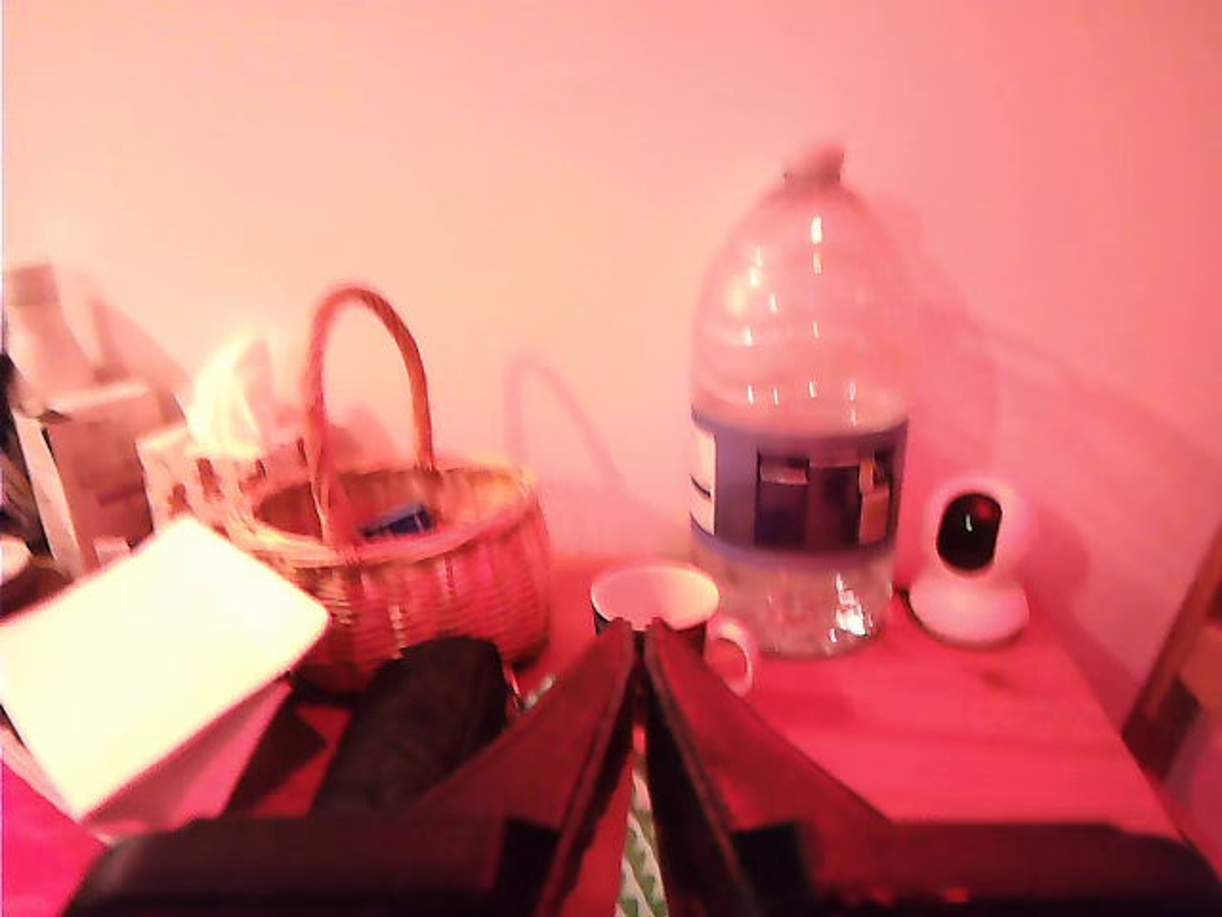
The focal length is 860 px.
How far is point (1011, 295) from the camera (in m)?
0.632
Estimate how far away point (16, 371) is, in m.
0.719
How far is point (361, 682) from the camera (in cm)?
55.9
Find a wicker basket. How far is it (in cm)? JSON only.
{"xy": [472, 574], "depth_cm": 55.2}
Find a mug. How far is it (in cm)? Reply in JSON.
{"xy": [638, 593], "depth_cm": 57.8}
